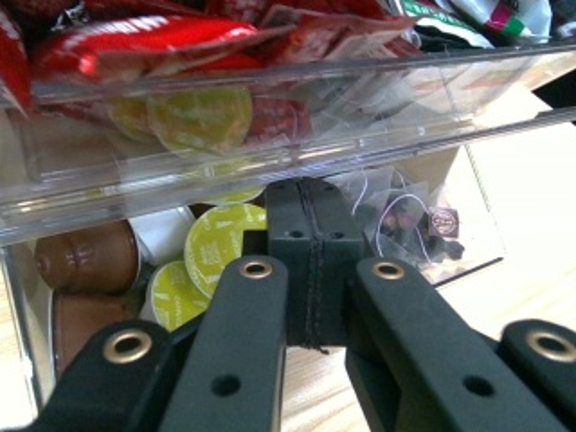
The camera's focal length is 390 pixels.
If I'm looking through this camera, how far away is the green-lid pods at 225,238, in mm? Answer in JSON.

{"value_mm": 188}

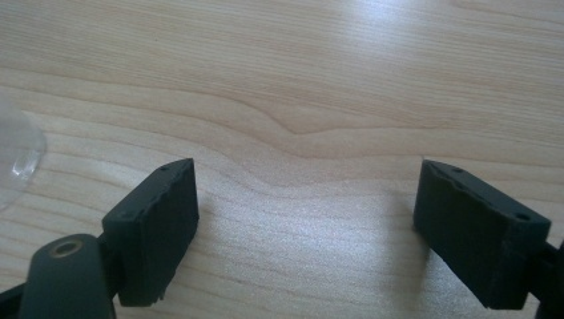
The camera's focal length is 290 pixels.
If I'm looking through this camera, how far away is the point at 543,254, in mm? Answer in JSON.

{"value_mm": 59}

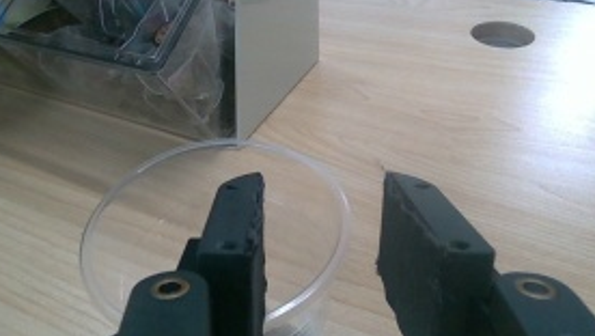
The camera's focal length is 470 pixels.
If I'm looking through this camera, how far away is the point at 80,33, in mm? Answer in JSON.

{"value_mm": 295}

